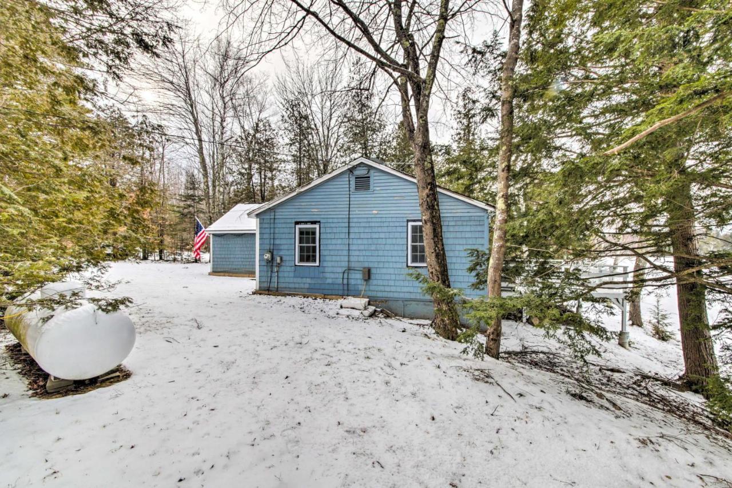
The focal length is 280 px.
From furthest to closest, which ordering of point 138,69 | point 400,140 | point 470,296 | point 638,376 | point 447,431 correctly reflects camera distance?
point 400,140 > point 470,296 > point 638,376 > point 138,69 > point 447,431

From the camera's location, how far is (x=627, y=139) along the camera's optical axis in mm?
3434

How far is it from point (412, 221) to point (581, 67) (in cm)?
498

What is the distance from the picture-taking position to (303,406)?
2990 millimetres

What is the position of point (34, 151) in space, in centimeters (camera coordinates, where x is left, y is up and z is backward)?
(326, 91, -276)

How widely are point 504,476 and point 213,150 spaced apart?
78.5 ft

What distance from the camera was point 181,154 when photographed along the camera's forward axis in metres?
20.4

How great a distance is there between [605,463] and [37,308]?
5.87 meters

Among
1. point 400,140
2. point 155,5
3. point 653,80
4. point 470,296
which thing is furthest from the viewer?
point 400,140

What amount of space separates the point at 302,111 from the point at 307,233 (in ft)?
44.2

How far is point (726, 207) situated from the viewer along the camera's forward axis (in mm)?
3416

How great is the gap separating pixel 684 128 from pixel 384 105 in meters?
5.01

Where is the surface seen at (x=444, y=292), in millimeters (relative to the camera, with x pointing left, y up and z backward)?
(-1160, -714, -4184)

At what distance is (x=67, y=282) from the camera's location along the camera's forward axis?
4.44 meters

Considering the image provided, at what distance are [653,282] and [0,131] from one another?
8280mm

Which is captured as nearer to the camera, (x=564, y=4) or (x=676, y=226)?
(x=676, y=226)

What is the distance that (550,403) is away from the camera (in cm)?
321

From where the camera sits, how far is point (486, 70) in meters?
5.72

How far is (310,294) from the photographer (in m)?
9.23

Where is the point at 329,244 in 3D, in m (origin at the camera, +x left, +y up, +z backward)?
(1.20, -0.02, -9.12)

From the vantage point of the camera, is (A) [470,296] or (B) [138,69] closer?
(B) [138,69]

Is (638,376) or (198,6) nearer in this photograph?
(198,6)

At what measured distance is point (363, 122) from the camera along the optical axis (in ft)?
36.4
